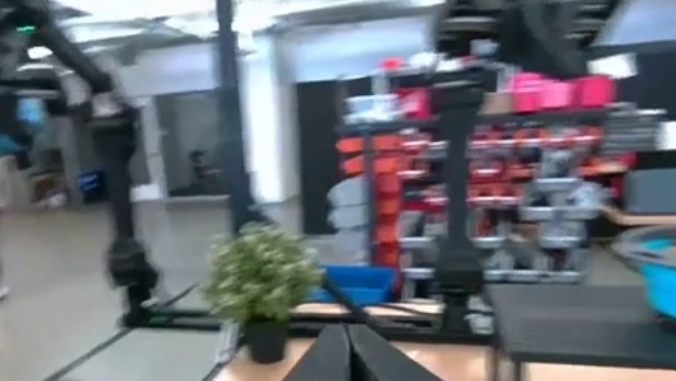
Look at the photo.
### For a two-finger grasp, how wide is the bushy green plant (m)?
0.164 m.

